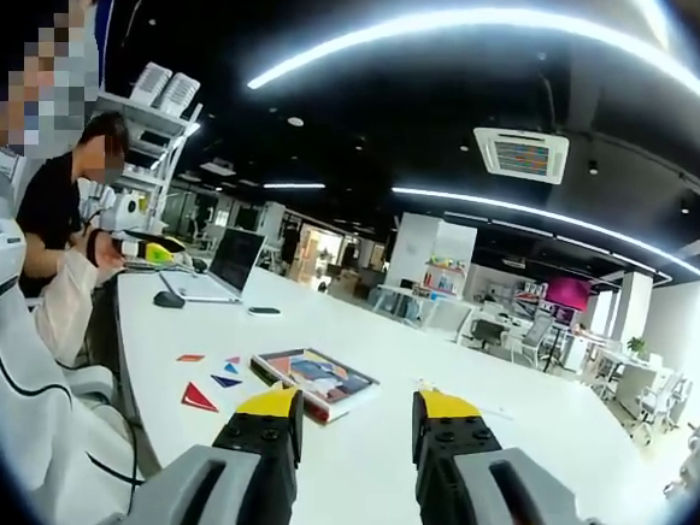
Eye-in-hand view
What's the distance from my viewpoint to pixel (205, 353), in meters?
~0.437 meters
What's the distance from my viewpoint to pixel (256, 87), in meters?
~2.092 meters
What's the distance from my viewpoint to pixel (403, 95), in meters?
~2.120 meters
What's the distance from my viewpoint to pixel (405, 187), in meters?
~4.343 meters
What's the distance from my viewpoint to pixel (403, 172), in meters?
~3.831 meters
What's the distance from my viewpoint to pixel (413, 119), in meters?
~2.460 meters
